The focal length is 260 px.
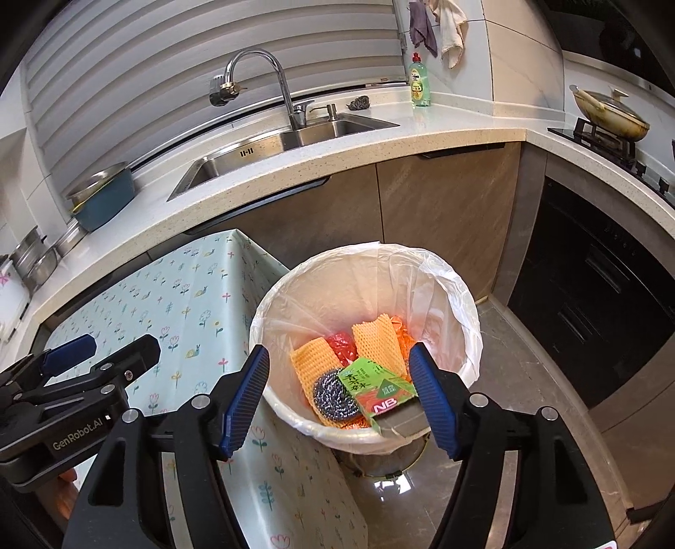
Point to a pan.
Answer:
[608,114]

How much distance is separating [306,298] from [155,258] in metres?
0.345

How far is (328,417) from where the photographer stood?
307 millimetres

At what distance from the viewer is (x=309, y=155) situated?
442 millimetres

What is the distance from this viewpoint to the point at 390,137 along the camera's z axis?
45.7cm

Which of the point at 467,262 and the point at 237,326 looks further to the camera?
the point at 467,262

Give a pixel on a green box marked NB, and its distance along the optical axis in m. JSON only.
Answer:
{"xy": [376, 389], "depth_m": 0.227}

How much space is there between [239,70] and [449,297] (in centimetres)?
101.3

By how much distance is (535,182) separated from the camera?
582 mm

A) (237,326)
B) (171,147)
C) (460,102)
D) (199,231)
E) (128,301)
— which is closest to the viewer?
(237,326)

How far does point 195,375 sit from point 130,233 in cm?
37.8

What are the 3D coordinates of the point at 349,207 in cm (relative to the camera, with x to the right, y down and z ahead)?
(2.2, -15.9, 53.3)

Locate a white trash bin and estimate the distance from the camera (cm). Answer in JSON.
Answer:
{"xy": [460, 296], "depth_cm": 25.9}

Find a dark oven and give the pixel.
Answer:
(603, 279)

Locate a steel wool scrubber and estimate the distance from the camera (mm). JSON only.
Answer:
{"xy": [333, 395], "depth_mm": 315}

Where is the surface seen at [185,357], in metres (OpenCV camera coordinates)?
(-0.168, 0.080, 0.242)

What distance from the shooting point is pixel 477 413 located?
0.214ft

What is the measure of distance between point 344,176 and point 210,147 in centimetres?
63.8

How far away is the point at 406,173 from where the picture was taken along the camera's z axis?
0.521m

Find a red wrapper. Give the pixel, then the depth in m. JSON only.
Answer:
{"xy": [342, 344], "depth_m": 0.401}

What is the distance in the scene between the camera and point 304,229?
20.90 inches

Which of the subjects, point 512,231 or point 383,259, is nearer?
point 383,259

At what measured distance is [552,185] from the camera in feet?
1.718
